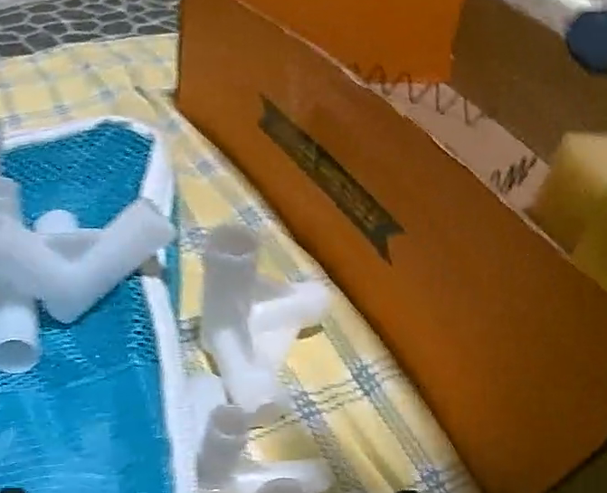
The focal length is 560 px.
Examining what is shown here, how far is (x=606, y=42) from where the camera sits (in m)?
0.124

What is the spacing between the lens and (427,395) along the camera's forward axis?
0.196 meters

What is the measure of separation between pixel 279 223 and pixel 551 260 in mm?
137

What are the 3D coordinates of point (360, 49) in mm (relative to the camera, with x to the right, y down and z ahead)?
(43, -140, 378)

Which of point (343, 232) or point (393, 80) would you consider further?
point (393, 80)

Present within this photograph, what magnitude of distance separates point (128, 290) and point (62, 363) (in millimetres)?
34

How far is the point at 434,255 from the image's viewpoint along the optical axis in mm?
178

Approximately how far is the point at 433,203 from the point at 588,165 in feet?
0.517

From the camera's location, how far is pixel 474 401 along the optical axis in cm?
17.5

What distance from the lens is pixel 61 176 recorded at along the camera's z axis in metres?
0.231

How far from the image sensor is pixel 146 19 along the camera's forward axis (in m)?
0.446

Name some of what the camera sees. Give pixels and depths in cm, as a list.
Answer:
- open orange cardboard box (403,239): 18.9 cm

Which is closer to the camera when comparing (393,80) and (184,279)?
(184,279)

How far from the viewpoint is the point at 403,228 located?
7.38 inches

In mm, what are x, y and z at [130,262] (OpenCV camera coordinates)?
(-58, 5, 181)

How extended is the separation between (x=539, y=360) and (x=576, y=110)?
0.909 ft

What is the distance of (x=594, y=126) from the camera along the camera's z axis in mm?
348

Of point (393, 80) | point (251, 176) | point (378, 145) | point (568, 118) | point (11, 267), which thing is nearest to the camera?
point (11, 267)
